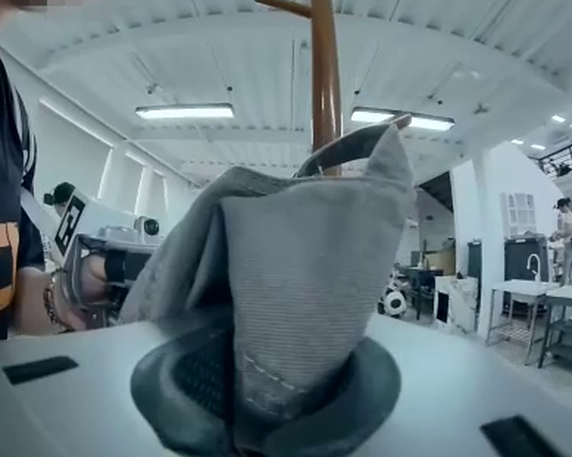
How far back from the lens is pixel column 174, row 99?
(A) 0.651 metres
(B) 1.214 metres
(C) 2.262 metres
(C) 2.262 metres

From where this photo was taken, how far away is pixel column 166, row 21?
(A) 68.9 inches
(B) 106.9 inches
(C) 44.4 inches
(C) 44.4 inches

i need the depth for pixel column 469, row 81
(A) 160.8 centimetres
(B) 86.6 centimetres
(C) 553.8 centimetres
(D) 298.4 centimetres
(A) 160.8 centimetres

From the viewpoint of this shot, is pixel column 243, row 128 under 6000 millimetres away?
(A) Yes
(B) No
(A) Yes

